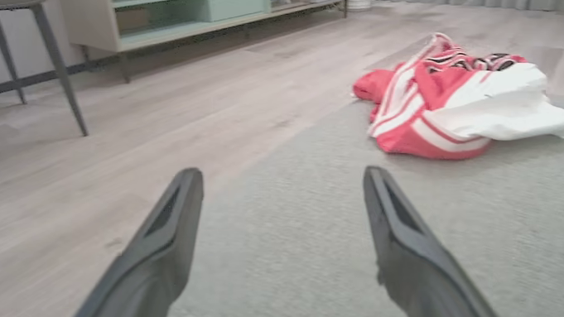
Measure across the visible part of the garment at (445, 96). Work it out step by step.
Actual size: about 15.1 cm
Opposite edges: (370, 119), (539, 70)
Size in the image = sqrt((539 - 370)^2 + (119 - 70)^2) = 176 px
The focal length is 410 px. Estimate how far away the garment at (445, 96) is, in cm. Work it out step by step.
Distance from the camera = focal length * actual size / size in the image = 410 * 15.1 / 176 = 35.2 cm
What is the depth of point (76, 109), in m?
1.259
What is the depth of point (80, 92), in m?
1.705
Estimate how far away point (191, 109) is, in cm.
150.3
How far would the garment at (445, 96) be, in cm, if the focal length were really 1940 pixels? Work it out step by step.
Distance from the camera = focal length * actual size / size in the image = 1940 * 15.1 / 176 = 166.4 cm
